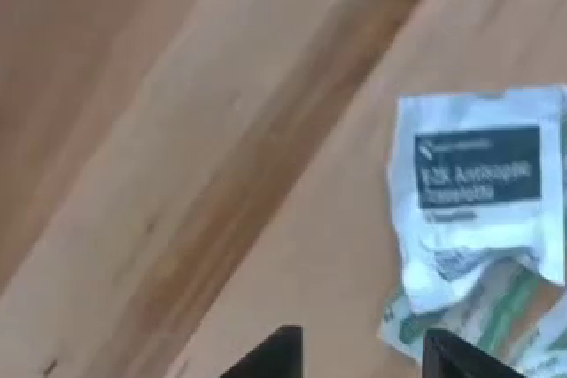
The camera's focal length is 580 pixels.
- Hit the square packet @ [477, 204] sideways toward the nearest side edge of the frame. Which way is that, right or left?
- right
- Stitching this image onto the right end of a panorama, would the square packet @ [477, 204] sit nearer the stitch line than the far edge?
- no
